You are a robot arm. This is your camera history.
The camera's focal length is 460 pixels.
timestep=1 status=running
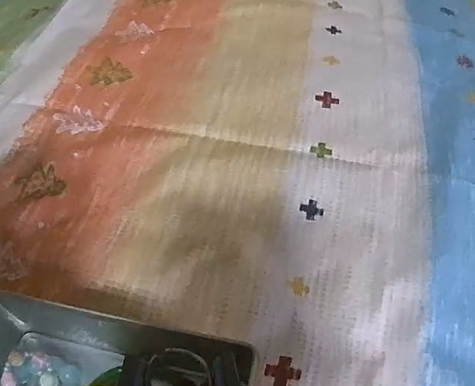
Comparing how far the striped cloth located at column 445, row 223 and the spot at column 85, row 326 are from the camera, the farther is the striped cloth located at column 445, row 223.
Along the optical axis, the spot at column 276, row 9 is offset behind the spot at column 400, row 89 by 72 millimeters.
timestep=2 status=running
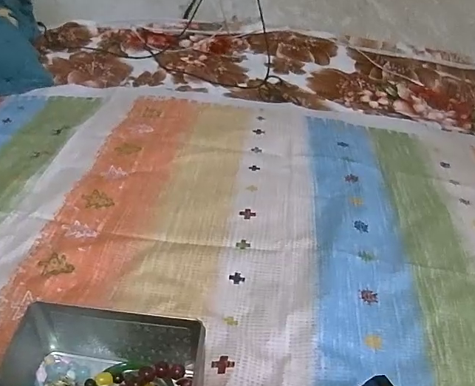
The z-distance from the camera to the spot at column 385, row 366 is 378 millimeters.
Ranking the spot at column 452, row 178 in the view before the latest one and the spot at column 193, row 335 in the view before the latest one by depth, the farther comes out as the spot at column 452, row 178 in the view before the latest one.
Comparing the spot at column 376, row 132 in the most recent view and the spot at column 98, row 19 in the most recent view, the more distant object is the spot at column 98, row 19 in the most recent view.
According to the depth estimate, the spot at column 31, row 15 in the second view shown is 1155 millimeters from the camera.
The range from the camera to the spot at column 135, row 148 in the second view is 683 millimeters.
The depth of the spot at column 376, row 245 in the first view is 288 millimeters.
